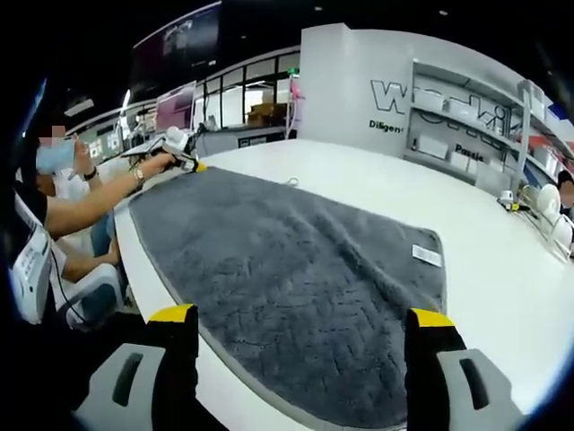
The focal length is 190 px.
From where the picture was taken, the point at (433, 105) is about 60 in away.
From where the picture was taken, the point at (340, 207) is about 14 in away.
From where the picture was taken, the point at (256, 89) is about 142 in away.
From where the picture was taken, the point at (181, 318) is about 3 in away.
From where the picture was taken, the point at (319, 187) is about 18 in away.
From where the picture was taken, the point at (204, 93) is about 174 in away.
